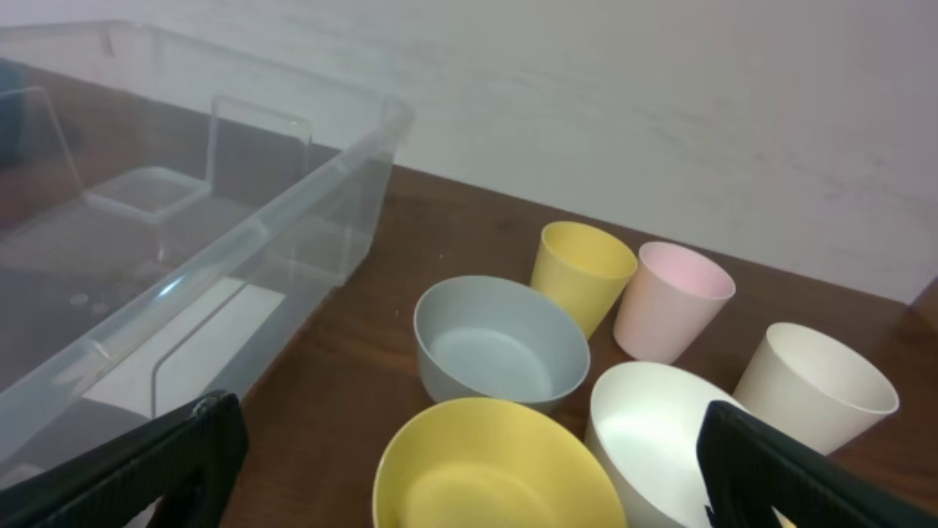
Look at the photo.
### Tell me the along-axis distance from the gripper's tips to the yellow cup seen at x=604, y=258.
28 centimetres

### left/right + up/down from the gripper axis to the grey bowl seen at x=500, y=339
right 3 centimetres, down 14 centimetres

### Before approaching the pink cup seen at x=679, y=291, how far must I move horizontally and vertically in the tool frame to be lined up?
right 15 centimetres, down 9 centimetres

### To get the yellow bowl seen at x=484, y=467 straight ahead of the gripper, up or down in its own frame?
down

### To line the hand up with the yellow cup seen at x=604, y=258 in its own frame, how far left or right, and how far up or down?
right 11 centimetres, down 9 centimetres

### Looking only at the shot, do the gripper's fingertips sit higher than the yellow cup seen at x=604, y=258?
no

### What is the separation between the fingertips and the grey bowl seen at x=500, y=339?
28 centimetres

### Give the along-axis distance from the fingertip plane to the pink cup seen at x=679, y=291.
23 centimetres

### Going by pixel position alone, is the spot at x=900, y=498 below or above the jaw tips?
below

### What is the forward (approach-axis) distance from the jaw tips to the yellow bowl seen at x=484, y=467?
13 centimetres

